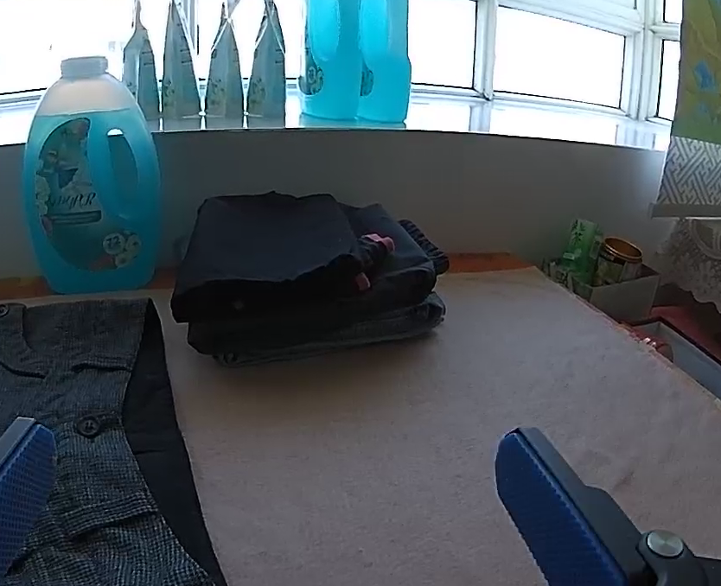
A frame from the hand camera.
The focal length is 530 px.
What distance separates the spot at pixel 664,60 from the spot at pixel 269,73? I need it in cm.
About 166.9 cm.

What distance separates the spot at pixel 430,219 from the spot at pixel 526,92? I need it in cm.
About 112.2 cm.

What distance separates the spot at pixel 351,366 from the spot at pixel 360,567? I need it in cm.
About 22.5 cm.

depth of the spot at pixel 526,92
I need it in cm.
About 162.8 cm.

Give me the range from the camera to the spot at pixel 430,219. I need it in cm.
About 76.5 cm.

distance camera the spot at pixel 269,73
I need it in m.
About 0.737 m.

